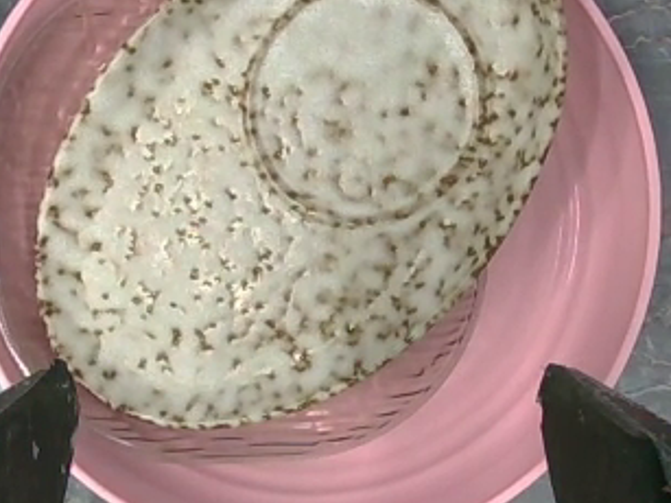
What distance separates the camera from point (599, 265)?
257 mm

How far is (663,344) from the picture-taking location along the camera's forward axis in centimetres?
26.8

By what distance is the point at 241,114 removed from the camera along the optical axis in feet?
0.80

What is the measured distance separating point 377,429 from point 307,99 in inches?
3.80

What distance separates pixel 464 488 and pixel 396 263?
0.235 feet

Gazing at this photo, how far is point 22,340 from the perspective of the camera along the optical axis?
250 mm

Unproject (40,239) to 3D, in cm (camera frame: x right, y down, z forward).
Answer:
(-8.7, -0.3, 25.0)

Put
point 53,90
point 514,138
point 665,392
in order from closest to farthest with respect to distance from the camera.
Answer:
point 514,138, point 53,90, point 665,392

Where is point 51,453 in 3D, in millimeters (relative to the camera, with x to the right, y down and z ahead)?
(-45, 32, 135)

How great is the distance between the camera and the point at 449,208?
235 mm

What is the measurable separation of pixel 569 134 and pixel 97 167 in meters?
0.14

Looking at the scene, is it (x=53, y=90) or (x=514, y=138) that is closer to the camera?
(x=514, y=138)

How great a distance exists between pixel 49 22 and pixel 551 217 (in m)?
0.16

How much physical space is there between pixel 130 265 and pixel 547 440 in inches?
5.76

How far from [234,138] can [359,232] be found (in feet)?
0.15

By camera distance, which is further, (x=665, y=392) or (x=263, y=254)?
(x=665, y=392)

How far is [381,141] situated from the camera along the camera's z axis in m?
0.24

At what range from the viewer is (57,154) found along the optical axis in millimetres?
245

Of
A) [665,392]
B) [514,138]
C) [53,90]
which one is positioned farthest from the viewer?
[665,392]

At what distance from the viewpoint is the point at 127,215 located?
0.25 meters

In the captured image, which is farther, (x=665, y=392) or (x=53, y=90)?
(x=665, y=392)

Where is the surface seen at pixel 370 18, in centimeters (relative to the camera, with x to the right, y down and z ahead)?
(0.9, -6.3, 23.4)

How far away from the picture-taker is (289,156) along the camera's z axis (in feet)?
0.79
